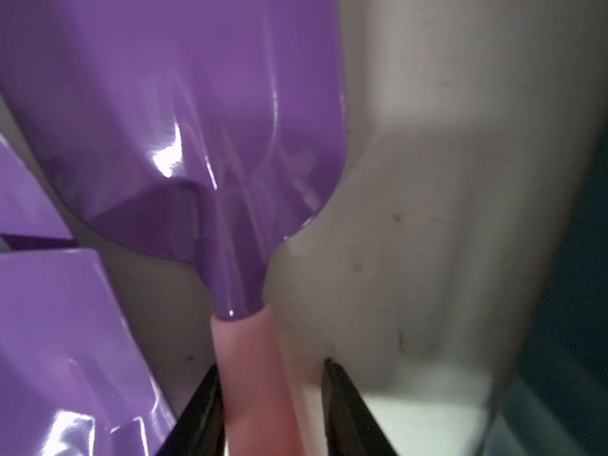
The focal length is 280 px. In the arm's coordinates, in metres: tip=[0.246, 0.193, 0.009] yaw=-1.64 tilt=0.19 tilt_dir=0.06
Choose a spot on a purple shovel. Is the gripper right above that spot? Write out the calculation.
Purple shovel: at (173, 98)
Where the gripper would land: (274, 378)
Offset right in the image ~ -0.024 m
Offset up in the image ~ 0.082 m
Image right, in the arm's axes = (cos(yaw), sin(yaw)) = (cos(-1.64), sin(-1.64)) = (-0.069, -0.998)
Image up, in the arm's axes = (-sin(yaw), cos(yaw)) = (0.998, -0.069)
Move = offset right * image right + offset up * image up = -0.024 * (-0.069, -0.998) + 0.082 * (0.998, -0.069) = (0.083, 0.018) m
Goal = tip + move = (0.246, 0.193) + (0.083, 0.018) = (0.329, 0.211) m
Length of the move = sqrt(0.083**2 + 0.018**2) = 0.085 m
Lined up (within 0.02 m)? 0.085 >= 0.02, so no
